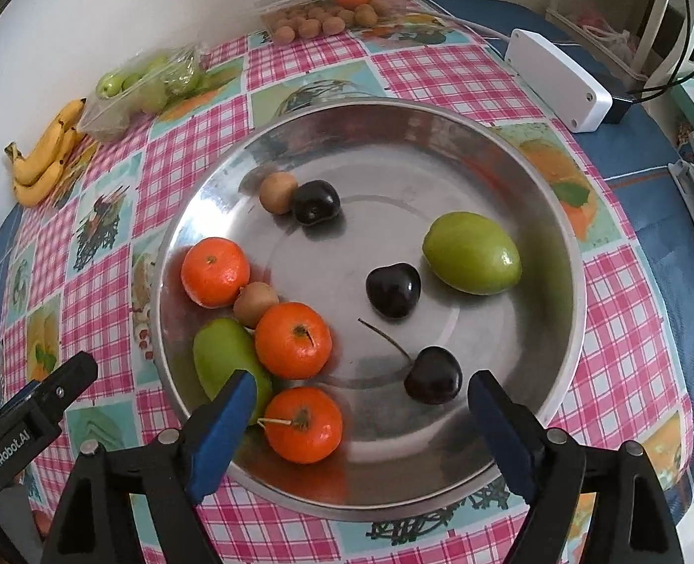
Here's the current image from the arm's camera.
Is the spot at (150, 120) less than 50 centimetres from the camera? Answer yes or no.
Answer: Yes
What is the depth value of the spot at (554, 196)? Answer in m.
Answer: The spot at (554, 196) has a depth from the camera of 0.131 metres.
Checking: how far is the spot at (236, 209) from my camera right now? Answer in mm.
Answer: The spot at (236, 209) appears at a camera distance of 189 millimetres.
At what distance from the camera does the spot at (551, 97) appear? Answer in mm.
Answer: The z-distance from the camera to the spot at (551, 97) is 186 millimetres.
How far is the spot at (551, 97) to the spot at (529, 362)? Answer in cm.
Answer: Straight-line distance, the spot at (551, 97) to the spot at (529, 362): 23.1 centimetres.
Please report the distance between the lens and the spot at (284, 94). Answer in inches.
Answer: The spot at (284, 94) lies at roughly 9.3 inches from the camera.
